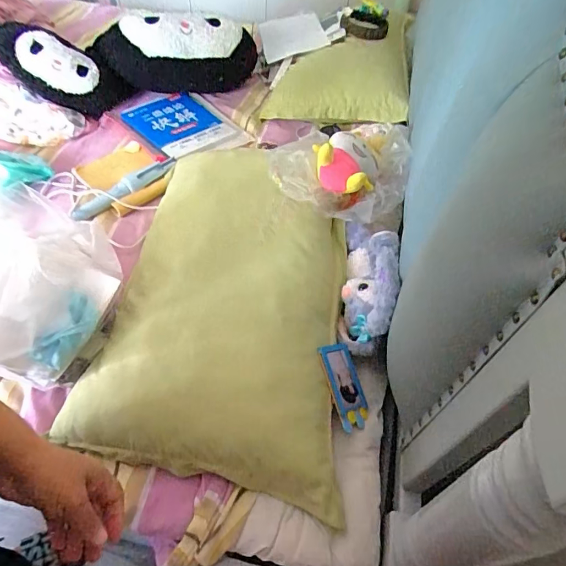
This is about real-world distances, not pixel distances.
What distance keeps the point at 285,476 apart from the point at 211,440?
107mm

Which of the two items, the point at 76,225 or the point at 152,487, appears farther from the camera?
the point at 76,225

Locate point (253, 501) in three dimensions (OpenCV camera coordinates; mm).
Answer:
(-40, 295, 576)

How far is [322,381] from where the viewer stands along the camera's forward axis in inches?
24.08

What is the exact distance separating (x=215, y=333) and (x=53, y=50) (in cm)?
102.2

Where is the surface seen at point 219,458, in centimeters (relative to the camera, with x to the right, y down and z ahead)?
(-8.4, 23.2, 56.4)

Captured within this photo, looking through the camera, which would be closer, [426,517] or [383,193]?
[426,517]

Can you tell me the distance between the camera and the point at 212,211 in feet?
2.75

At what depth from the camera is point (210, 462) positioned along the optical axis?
0.57m

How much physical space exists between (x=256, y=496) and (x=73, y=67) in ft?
3.83

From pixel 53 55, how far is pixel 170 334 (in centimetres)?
98.9

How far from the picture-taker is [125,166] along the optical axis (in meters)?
1.07

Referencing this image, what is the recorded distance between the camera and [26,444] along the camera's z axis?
1.201ft

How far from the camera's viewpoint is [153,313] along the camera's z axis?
26.51 inches

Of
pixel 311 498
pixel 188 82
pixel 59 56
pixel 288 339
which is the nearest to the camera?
pixel 311 498

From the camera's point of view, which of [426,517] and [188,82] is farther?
[188,82]

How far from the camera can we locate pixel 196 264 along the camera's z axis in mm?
741

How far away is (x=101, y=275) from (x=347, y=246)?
0.41 m

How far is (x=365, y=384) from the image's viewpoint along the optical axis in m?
0.67

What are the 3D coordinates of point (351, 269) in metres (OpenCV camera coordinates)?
(0.118, -0.023, 0.738)

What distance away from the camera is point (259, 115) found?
3.840 ft

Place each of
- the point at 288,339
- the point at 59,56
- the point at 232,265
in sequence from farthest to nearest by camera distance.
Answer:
the point at 59,56 → the point at 232,265 → the point at 288,339

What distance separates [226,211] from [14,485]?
57.2 cm
